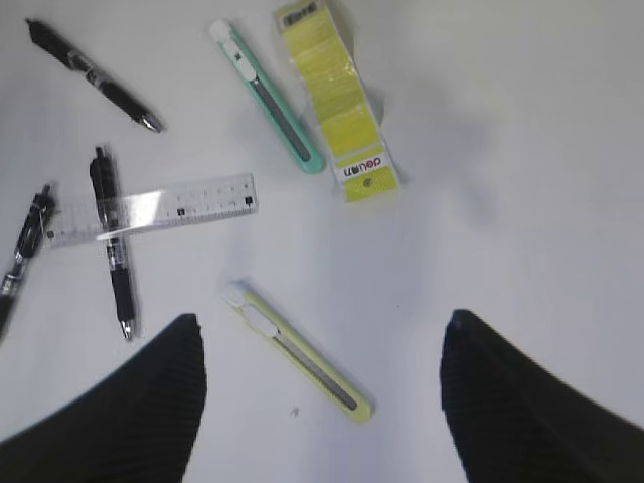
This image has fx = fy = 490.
**How far are the fingers' ends from the yellow knife at 297,351? A rough figure will do.**
22 centimetres

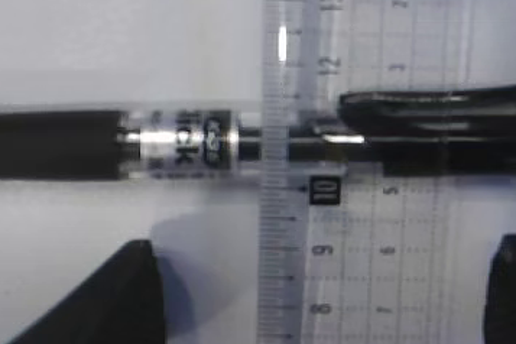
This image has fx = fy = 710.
**How far are the fingers' ends from the pen at 255,142? A rough figure will do.**
2 centimetres

